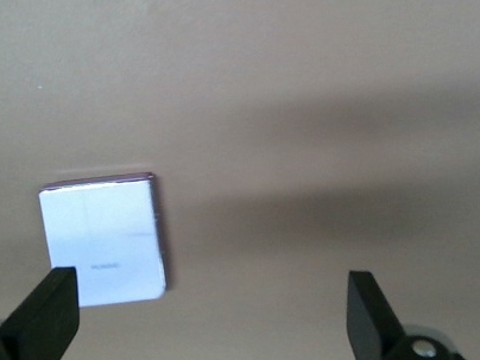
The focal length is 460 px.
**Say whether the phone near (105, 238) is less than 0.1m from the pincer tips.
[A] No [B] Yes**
A

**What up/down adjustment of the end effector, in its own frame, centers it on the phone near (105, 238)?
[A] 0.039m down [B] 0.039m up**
A

